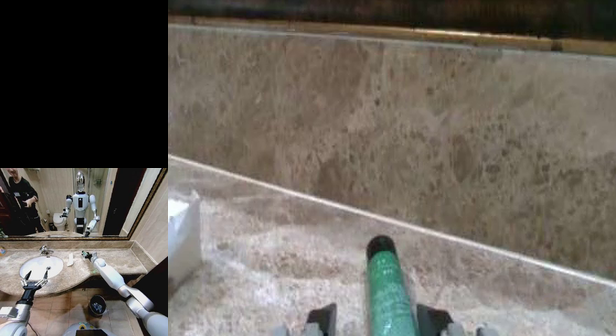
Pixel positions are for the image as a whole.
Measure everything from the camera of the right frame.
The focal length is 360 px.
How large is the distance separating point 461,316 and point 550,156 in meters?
0.11

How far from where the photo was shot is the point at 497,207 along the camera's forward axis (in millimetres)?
301

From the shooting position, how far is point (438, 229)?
0.32 metres

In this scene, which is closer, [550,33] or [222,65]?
[550,33]

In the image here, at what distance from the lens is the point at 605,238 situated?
0.28 metres

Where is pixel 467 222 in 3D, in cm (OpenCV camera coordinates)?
(6.4, 3.5, 31.3)

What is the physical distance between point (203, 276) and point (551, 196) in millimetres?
274

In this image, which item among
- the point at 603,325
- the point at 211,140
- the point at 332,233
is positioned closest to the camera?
the point at 603,325

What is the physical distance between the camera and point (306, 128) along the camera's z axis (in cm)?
35.0

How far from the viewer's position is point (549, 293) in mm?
271

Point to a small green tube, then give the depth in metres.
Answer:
(388, 303), 0.223 metres

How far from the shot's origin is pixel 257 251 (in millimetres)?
292

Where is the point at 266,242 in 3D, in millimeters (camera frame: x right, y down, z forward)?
(-110, 49, 304)

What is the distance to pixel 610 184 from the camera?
26.9 cm

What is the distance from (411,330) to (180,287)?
0.580 ft

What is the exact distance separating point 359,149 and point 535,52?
6.11 inches

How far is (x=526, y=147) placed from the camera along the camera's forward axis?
0.929 feet

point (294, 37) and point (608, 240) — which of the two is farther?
point (294, 37)
